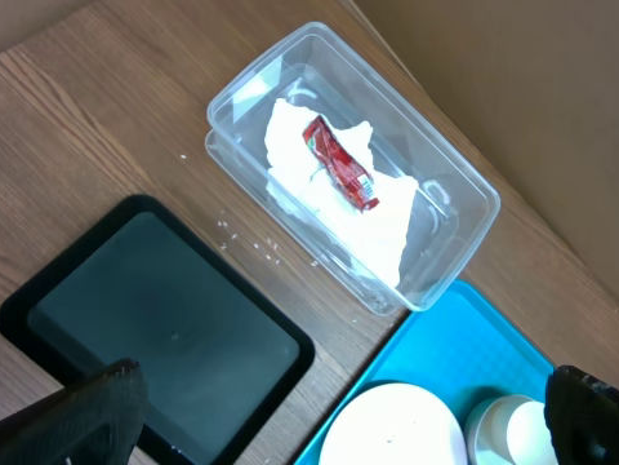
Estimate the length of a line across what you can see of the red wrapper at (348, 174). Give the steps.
Real size ≈ 13.4 cm
Opposite edges: (308, 126), (374, 206)
Size in pixels = √((374 − 308)² + (206 − 126)²) = 104 px
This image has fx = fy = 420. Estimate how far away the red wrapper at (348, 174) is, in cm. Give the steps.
Depth = focal length × real size / size in pixels = 420 × 13.4 / 104 = 54.1 cm
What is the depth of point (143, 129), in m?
0.498
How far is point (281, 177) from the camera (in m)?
0.529
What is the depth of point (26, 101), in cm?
46.5
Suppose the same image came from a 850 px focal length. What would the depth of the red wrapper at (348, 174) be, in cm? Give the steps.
Depth = focal length × real size / size in pixels = 850 × 13.4 / 104 = 109.5 cm
